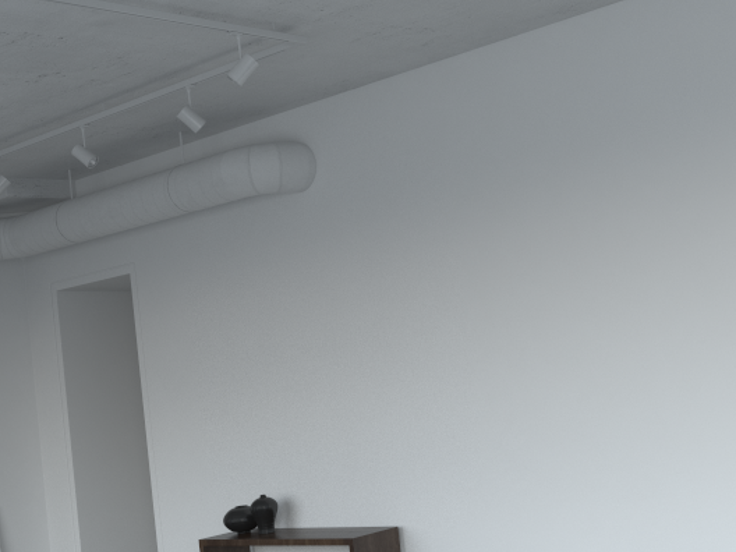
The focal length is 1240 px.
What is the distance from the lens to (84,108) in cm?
722

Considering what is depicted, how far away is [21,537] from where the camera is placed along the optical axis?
9.61 meters

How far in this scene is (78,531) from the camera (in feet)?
31.2

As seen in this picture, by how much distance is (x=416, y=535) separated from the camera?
7.18 meters

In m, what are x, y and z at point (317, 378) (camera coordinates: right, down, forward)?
(-0.31, 0.64, 7.71)

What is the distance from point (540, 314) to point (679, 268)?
87cm

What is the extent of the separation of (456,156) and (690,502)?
229cm

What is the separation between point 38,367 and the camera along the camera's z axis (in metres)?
9.84

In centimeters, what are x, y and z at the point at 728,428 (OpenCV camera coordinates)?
(172, 73, 580)

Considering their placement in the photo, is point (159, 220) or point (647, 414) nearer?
point (647, 414)

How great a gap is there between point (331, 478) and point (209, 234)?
74.3 inches

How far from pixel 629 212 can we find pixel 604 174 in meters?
0.25

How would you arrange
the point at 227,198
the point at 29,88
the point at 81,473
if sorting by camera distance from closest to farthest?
the point at 29,88 < the point at 227,198 < the point at 81,473

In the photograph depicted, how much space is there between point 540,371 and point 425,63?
187 cm

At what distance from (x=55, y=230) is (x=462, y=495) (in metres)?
3.69

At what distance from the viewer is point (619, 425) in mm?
6215

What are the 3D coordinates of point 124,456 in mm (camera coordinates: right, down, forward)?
(-1904, 1418, 9891)

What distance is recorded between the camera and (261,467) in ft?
26.5

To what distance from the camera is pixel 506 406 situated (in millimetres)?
6705

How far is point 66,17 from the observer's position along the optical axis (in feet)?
18.2

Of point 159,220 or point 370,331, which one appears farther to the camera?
point 159,220

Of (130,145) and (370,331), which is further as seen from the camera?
(130,145)

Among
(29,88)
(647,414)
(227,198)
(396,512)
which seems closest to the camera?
(647,414)
